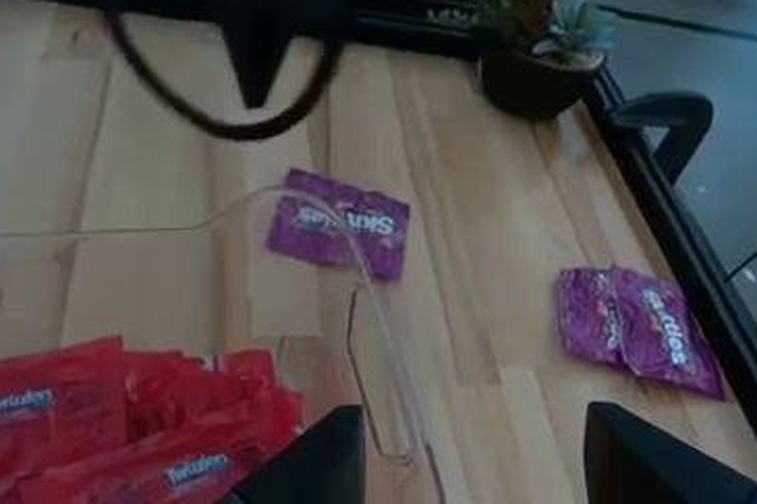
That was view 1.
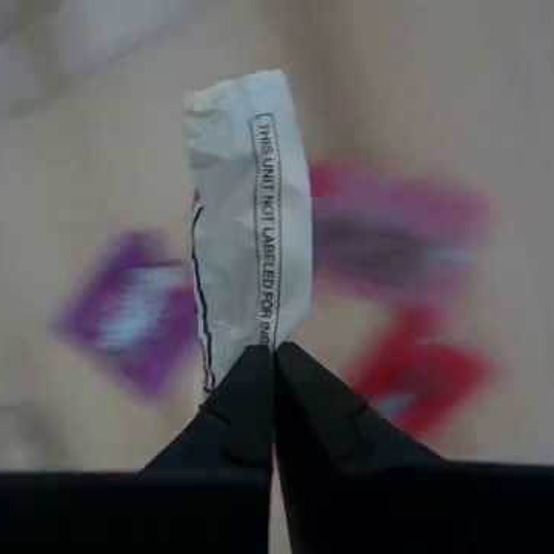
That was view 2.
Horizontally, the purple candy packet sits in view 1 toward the right.
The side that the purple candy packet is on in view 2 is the left.
